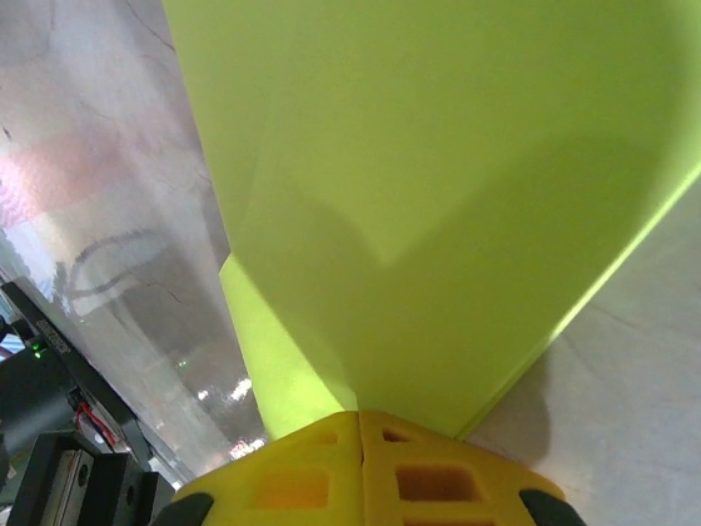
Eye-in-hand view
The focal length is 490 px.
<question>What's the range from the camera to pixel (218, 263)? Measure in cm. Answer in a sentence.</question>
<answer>The distance from the camera to pixel (218, 263) is 10.5 cm.</answer>
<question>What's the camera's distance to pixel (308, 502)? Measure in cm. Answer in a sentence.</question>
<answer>Measured from the camera, pixel (308, 502) is 7.1 cm away.</answer>
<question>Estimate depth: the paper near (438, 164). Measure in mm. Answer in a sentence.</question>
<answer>The paper near (438, 164) appears at a camera distance of 54 mm.</answer>
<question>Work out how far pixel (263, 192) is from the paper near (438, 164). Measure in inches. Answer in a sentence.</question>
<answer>The actual distance between pixel (263, 192) and the paper near (438, 164) is close to 1.4 in.</answer>
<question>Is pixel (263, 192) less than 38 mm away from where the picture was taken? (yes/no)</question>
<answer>no</answer>
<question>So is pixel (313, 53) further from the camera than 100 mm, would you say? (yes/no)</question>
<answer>no</answer>
